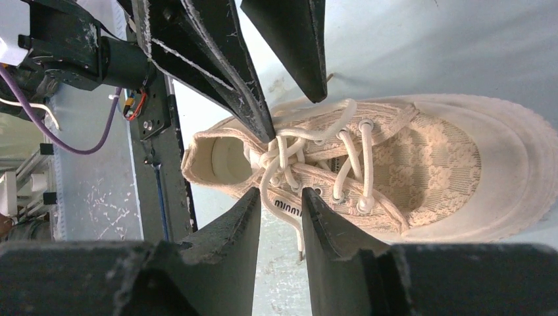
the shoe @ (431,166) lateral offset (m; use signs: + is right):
0.089
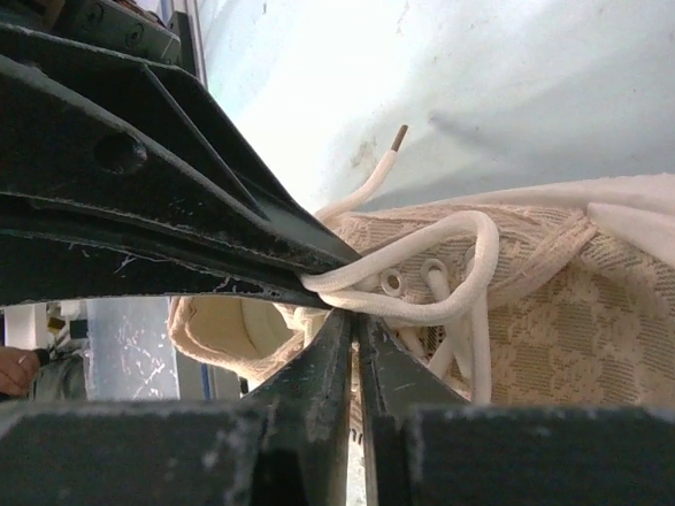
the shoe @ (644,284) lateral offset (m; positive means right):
0.061
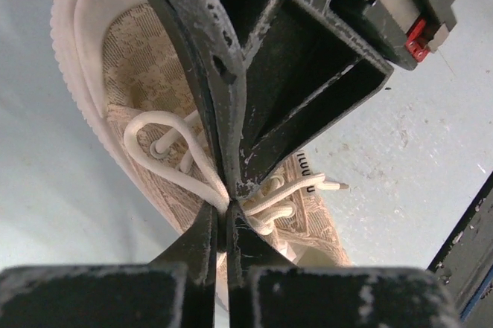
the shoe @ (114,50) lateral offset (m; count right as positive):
-0.050
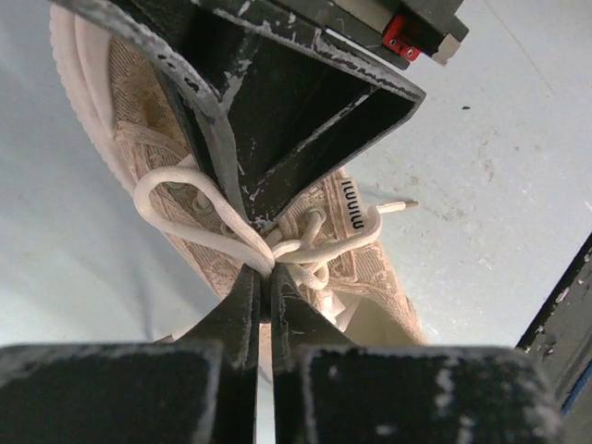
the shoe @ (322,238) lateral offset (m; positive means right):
0.022
